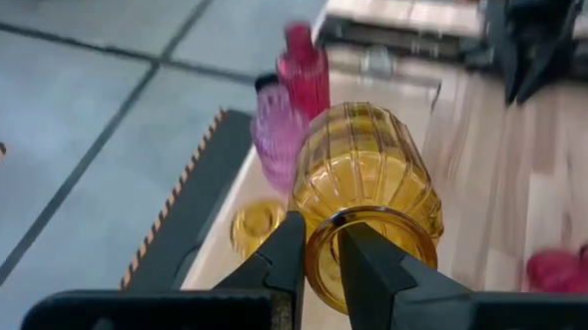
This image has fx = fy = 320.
Please tell me the depth of the spot at (475, 9) as seen from the camera. [feet]
Answer:
2.3
what's the real distance the spot at (277, 107) to the spot at (46, 282)
[feet]
Answer:
5.4
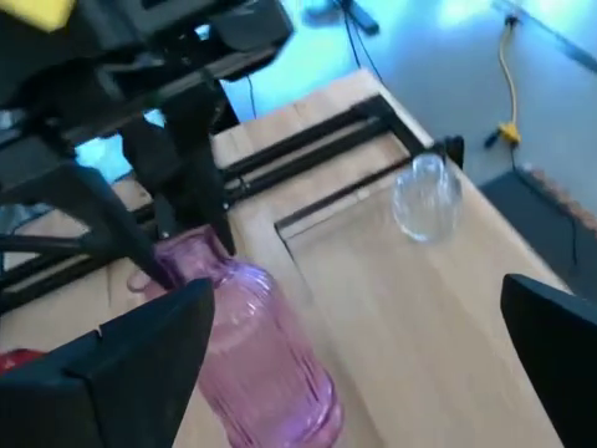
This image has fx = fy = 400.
Please tell me the depth of the spot at (213, 269) as seen from the camera. [feet]
Answer:
0.6
what's the real distance the spot at (419, 373) to the spot at (213, 269)
[feet]
Answer:
0.8
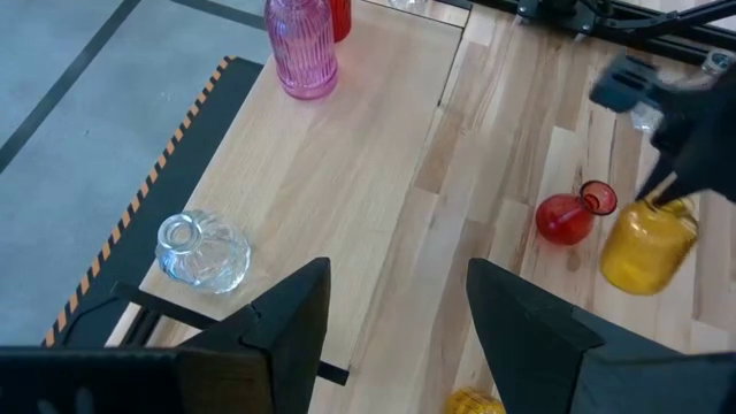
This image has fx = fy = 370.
Please tell me the depth of the spot at (143, 289) as seen from the camera. [feet]
Answer:
1.0
what's the real distance the spot at (54, 316) to the spot at (388, 108)
[feet]
Answer:
4.7
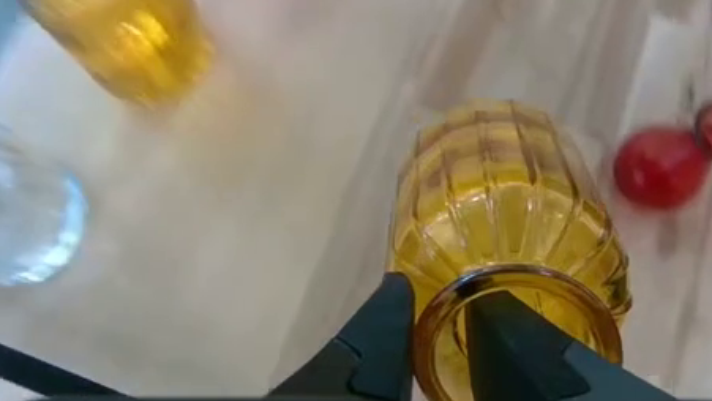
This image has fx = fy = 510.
Please tell me the depth of the spot at (678, 264) as seen from the camera. [feet]
Answer:
1.3
what's the real distance the spot at (611, 52) to the spot at (296, 300)
[feet]
Answer:
1.2
